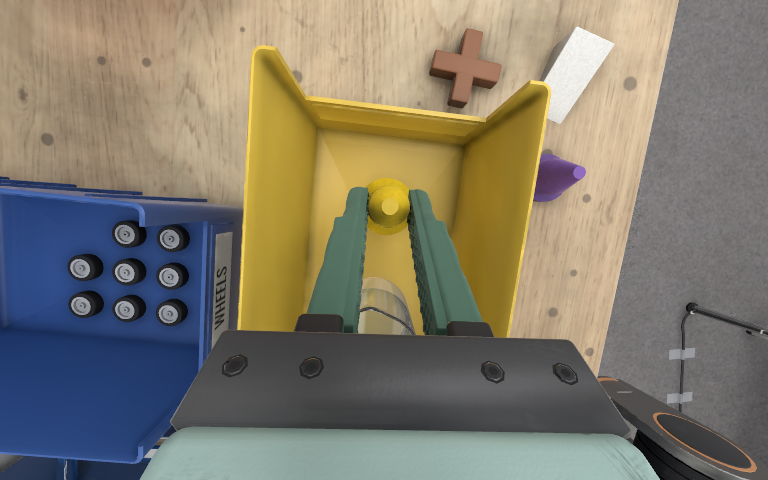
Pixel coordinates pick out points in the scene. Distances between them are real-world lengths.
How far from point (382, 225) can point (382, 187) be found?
0.019 metres

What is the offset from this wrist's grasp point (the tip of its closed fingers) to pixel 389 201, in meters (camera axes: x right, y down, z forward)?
(0.000, 0.005, -0.034)

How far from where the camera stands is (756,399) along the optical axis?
1.311 meters

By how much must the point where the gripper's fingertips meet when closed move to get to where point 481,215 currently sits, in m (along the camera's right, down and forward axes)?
(0.069, 0.005, 0.037)

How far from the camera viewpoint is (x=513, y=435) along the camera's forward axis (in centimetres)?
4.7

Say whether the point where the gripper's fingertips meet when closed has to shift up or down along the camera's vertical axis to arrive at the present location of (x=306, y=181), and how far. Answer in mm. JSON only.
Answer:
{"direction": "up", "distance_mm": 27}

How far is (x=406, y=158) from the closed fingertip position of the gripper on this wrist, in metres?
0.108

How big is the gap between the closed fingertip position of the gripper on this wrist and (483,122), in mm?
95

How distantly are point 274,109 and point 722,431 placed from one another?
228.0cm

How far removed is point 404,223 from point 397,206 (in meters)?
0.061

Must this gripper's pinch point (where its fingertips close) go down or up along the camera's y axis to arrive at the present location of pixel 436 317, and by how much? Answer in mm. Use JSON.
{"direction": "down", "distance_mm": 46}

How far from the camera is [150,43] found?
9.68 inches

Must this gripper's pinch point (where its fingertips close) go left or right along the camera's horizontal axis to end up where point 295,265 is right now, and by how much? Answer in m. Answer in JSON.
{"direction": "left", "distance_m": 0.077}

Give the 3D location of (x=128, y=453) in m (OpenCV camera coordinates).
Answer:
(-0.149, 0.125, 0.162)

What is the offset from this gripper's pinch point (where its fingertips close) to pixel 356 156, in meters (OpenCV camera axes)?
(-0.028, -0.054, 0.091)

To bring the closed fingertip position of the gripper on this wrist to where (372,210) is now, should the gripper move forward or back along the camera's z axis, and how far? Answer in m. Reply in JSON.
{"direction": "back", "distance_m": 0.027}

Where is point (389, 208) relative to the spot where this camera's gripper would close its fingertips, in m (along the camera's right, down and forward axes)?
(0.000, 0.008, -0.034)

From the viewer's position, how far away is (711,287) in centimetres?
123.8

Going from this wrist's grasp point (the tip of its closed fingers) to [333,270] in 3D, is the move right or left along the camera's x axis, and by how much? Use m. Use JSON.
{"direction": "left", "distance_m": 0.020}

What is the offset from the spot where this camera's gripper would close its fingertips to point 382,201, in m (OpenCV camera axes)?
(-0.003, 0.005, -0.034)
